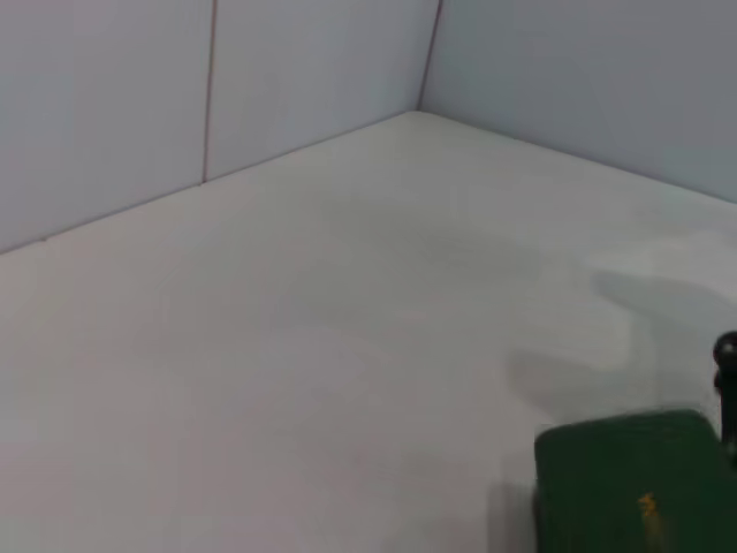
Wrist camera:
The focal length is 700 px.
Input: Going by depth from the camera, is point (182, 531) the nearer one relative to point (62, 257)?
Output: Yes
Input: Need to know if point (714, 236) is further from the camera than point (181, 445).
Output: Yes
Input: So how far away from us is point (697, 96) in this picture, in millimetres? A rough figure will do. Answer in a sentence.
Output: It's about 702 millimetres away.
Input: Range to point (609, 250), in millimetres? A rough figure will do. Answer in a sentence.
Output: The depth is 547 millimetres.
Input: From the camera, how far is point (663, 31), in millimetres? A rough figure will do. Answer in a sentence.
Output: It's roughly 695 millimetres from the lens.
